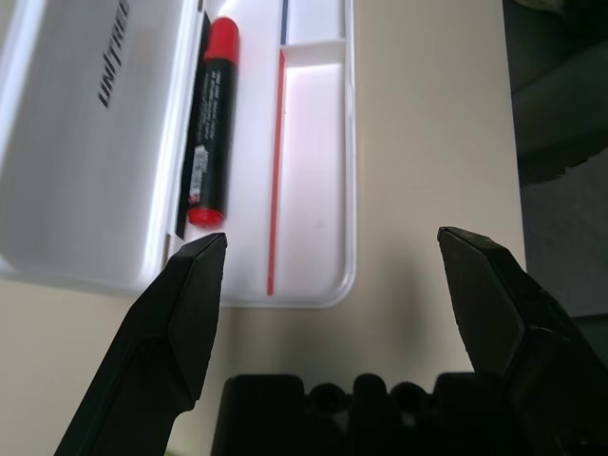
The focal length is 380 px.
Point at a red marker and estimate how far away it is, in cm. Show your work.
Pixel: (220, 59)
Opposite edges: (198, 121), (231, 124)
Size in pixels = √((231 - 198)² + (124 - 121)²) = 33 px
Physical size ≈ 1.7 cm
Distance from the camera = focal length · physical size / size in pixels = 380 · 1.7 / 33 = 19.6 cm
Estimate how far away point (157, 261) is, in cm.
17.1
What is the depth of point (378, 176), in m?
0.19
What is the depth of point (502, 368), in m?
0.08
